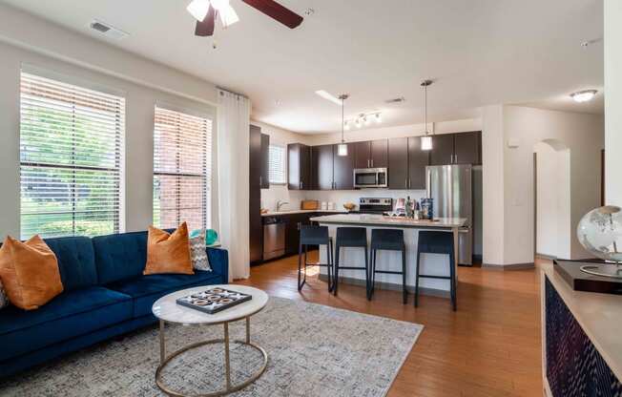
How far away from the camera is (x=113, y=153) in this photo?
335 centimetres

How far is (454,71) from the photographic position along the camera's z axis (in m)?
3.72

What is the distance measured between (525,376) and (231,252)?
358 centimetres

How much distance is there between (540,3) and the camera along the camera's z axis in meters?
2.40

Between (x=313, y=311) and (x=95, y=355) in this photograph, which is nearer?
(x=95, y=355)

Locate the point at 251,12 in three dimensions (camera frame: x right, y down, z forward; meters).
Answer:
(-0.49, -1.54, 2.55)

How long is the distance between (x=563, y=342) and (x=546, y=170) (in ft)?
19.5

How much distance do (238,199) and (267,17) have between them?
8.46 ft

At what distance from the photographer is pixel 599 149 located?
570 centimetres

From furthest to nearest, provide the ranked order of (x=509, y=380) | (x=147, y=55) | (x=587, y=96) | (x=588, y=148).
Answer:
(x=588, y=148) > (x=587, y=96) > (x=147, y=55) > (x=509, y=380)

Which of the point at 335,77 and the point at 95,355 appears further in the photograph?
the point at 335,77

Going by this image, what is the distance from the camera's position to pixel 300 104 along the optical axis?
5043 millimetres

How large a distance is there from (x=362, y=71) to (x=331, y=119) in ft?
7.62

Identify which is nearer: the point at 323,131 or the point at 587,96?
the point at 587,96

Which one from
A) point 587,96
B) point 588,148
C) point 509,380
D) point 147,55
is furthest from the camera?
point 588,148

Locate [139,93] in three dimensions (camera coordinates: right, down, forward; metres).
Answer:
(-1.98, -1.22, 3.55)

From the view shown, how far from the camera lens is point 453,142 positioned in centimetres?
570

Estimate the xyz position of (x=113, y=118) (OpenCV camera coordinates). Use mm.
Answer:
(-2152, -866, 3344)

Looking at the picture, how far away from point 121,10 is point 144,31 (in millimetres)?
319

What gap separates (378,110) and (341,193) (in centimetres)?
245

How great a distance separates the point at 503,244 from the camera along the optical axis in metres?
5.05

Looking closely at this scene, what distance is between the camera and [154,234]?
3209 millimetres

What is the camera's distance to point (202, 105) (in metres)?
4.27
